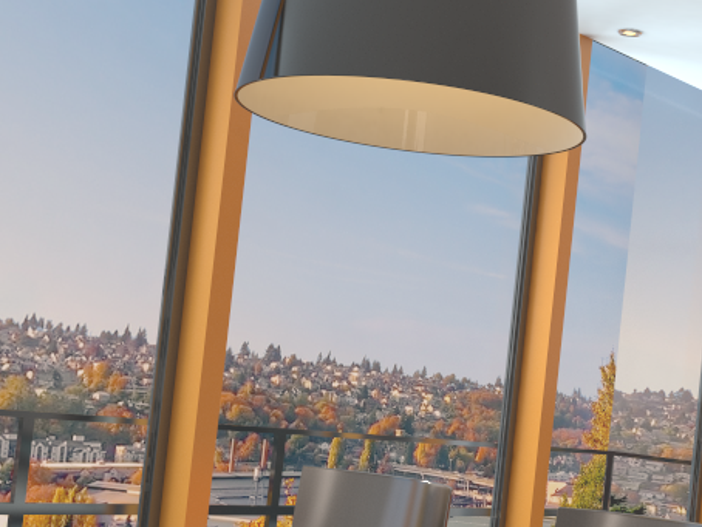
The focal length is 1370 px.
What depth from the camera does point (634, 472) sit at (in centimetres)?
802

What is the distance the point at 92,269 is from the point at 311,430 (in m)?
1.34

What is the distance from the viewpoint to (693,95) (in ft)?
27.5

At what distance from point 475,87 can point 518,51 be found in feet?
0.33

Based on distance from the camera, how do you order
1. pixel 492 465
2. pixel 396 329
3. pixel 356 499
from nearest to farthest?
pixel 356 499
pixel 396 329
pixel 492 465

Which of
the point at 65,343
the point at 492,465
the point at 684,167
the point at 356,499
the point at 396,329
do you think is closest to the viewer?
the point at 356,499

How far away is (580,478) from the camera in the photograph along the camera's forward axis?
25.1ft

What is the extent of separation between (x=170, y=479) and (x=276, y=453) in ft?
2.04

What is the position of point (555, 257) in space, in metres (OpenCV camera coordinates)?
(1.07, -0.04, 7.16)

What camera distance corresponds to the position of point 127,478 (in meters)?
5.56

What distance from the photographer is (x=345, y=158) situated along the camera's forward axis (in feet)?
20.9

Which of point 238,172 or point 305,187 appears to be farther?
point 305,187

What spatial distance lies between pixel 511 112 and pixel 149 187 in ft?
11.0

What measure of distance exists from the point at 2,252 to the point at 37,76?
667mm

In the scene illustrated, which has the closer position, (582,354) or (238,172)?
(238,172)

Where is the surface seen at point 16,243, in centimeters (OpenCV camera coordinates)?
(-122, -7, 523)

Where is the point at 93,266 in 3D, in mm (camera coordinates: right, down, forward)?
(-983, 18, 5455)

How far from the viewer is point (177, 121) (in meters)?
5.72

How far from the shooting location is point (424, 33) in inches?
78.0

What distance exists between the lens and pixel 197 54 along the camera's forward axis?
577 cm

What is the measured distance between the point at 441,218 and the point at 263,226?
1133mm

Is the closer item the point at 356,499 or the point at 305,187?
the point at 356,499

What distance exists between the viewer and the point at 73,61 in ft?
17.7
